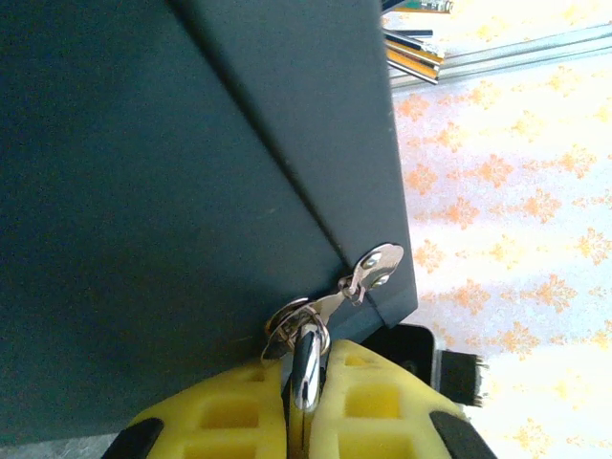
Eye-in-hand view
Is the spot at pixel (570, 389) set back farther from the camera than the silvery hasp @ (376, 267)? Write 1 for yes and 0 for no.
1

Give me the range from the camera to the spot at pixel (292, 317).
Approximately 8.9 cm

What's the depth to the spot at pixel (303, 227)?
Approximately 7.4 cm

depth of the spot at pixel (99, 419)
Approximately 8.0 cm

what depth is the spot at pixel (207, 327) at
Approximately 7.8 cm

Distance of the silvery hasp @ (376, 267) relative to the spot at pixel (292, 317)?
Approximately 3.1 cm

